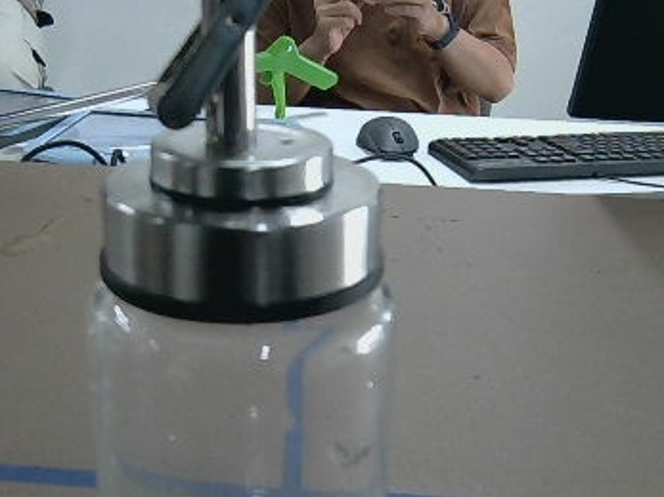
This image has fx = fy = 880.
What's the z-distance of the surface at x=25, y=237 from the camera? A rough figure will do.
56 cm
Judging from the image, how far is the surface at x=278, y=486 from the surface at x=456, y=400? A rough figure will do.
27 cm
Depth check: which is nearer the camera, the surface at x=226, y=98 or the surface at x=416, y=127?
the surface at x=226, y=98
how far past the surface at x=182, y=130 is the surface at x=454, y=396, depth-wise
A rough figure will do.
26 cm
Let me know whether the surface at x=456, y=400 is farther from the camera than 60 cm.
no
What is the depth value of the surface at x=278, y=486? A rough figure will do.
15 cm
